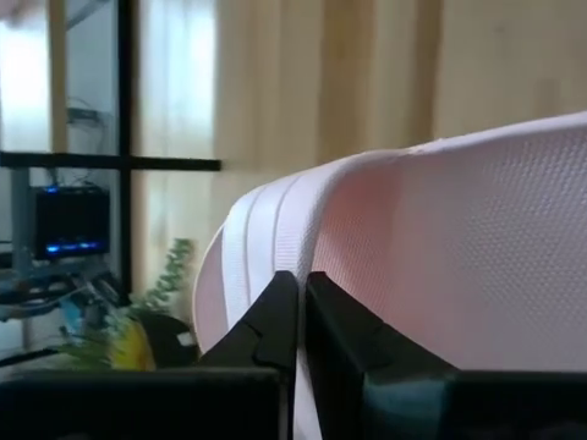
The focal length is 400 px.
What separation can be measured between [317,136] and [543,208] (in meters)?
0.190

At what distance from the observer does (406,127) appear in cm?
24.1

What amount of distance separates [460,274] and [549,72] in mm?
121

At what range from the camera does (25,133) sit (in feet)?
1.018

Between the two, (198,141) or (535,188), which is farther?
(198,141)

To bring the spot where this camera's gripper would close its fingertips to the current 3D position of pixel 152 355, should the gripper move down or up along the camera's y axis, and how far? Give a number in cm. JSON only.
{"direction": "down", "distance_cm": 10.4}

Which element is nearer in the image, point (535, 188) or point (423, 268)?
point (535, 188)

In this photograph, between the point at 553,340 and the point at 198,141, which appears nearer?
the point at 553,340

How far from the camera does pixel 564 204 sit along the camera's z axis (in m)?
0.115

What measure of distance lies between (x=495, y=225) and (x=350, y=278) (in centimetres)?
4.9

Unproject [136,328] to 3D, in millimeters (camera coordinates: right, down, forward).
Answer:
(-148, 102, 362)

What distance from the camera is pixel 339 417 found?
6.9 centimetres

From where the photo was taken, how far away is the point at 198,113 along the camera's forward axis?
0.398 metres

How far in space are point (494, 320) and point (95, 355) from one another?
375mm

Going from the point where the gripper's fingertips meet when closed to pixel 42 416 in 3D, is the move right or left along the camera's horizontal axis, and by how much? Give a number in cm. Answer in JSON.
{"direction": "left", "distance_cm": 2.6}

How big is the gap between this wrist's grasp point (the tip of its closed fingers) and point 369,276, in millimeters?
39

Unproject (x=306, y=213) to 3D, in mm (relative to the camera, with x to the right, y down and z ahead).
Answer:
(3, -2, 107)

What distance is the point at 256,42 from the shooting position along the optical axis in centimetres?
33.3

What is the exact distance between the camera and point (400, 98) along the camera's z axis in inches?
9.57

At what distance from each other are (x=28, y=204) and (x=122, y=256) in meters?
2.608

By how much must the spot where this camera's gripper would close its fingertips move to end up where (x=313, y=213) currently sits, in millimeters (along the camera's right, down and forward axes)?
(2, -22, -4)

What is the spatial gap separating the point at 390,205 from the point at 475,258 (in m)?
0.031

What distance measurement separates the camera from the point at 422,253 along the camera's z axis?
0.139 meters

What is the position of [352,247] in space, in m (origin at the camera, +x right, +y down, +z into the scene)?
(0.020, 0.009, 0.138)

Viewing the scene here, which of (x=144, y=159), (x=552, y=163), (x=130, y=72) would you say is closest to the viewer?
(x=552, y=163)

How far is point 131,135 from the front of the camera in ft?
1.681

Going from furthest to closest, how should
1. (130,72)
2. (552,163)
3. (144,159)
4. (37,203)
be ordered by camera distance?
(37,203) > (130,72) > (144,159) > (552,163)
